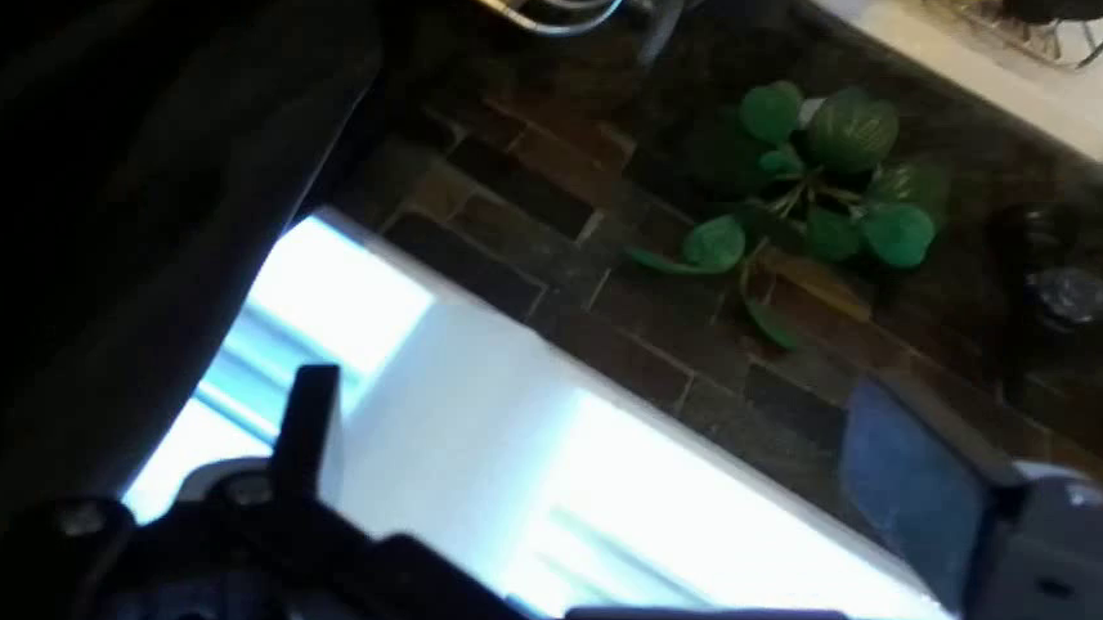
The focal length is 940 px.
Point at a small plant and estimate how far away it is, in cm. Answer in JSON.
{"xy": [792, 151], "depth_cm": 56.0}
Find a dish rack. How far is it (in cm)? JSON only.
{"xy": [1066, 45], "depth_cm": 62.1}
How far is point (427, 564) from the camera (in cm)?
9.3
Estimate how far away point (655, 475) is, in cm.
48.7
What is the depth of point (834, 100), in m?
0.550
